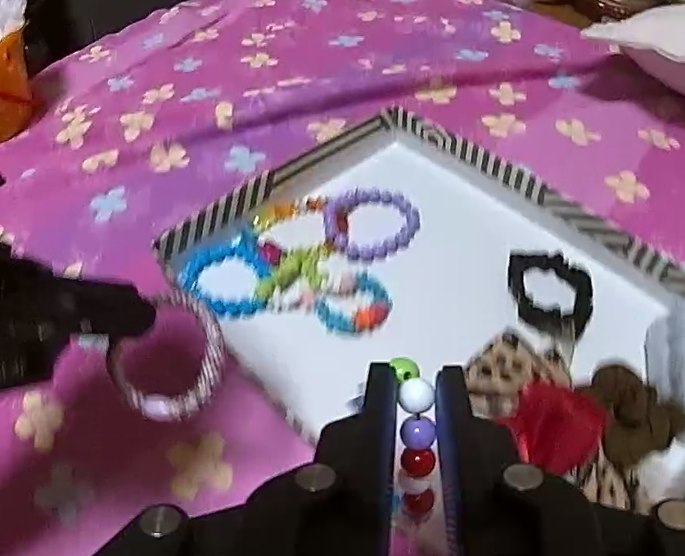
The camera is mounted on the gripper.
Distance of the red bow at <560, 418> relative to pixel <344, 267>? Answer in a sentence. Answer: I get 6.8 inches.
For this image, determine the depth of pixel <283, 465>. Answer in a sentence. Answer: That's 9.9 inches.
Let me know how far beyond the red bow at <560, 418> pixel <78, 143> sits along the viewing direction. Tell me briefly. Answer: 9.6 inches more distance.
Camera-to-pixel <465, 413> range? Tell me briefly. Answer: 3.9 inches or so.
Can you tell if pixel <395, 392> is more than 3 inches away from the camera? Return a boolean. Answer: True
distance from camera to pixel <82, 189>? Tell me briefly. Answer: About 16.4 inches from the camera.
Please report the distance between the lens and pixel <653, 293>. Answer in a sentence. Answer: The camera is 11.3 inches from pixel <653, 293>.
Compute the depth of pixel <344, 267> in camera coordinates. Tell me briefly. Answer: 13.1 inches.
